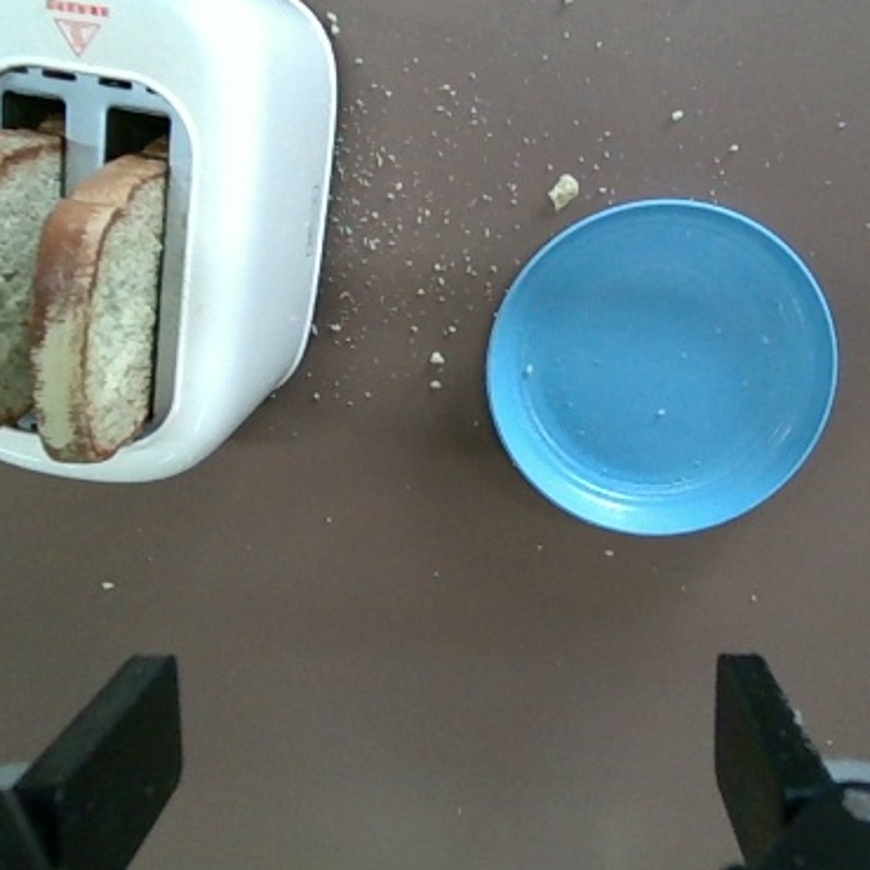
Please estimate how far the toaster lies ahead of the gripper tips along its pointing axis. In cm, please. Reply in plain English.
Close to 19 cm.
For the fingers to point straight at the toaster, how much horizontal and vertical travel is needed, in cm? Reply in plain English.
Translate 13 cm left and 15 cm up.
